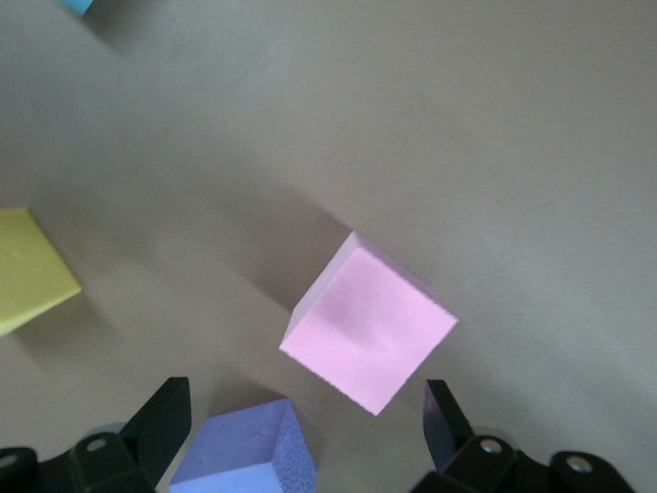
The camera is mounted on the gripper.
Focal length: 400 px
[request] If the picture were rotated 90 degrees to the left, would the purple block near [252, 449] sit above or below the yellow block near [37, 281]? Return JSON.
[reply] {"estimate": "above"}
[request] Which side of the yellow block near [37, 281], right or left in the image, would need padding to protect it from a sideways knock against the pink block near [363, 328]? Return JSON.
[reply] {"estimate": "right"}
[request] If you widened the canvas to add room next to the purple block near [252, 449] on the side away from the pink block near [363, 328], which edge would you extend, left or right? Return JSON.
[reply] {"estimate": "left"}
